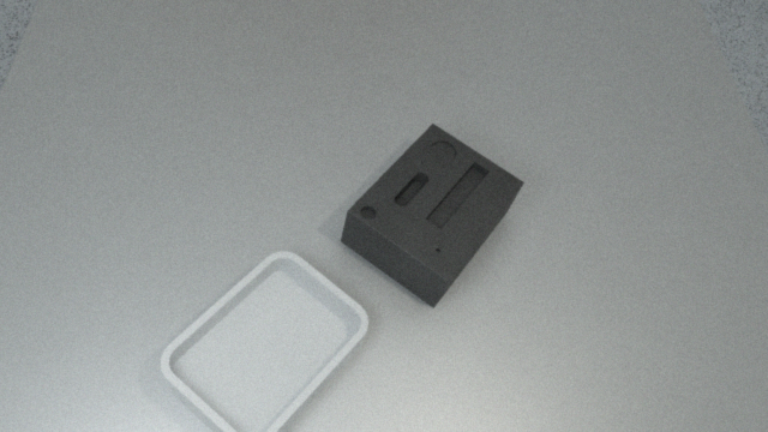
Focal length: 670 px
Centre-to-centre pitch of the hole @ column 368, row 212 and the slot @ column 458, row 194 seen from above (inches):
5.0 in
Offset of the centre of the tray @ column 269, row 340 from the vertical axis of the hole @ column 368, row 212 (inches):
7.7 in
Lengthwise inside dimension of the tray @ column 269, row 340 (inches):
7.5 in
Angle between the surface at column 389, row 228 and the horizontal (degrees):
0°
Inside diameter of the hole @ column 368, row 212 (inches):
0.8 in
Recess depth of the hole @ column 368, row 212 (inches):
0.3 in
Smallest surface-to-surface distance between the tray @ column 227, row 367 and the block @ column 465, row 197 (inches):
2.9 in
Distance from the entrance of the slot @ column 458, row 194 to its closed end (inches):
0.6 in
